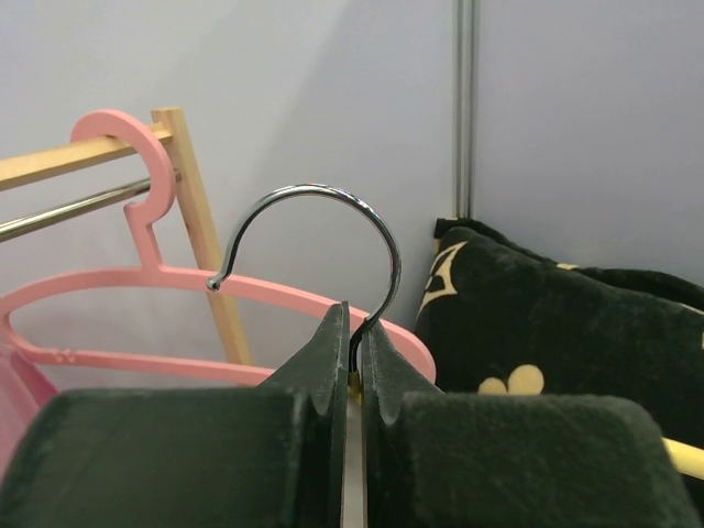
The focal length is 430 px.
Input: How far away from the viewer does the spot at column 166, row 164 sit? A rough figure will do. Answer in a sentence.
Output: From the lens, the spot at column 166, row 164 is about 0.28 m away.
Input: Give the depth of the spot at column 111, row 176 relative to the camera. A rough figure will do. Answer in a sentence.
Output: In this image, the depth of the spot at column 111, row 176 is roughly 0.45 m.
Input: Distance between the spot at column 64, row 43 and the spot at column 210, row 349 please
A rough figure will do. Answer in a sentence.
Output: The distance from the spot at column 64, row 43 to the spot at column 210, row 349 is 0.38 m.
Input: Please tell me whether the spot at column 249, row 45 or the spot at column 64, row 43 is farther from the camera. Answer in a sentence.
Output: Comparing how far the spot at column 249, row 45 and the spot at column 64, row 43 are from the camera, the farther is the spot at column 249, row 45.
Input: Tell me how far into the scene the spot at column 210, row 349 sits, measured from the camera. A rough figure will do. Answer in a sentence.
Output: Along the camera's viewing axis, the spot at column 210, row 349 is 0.59 m out.
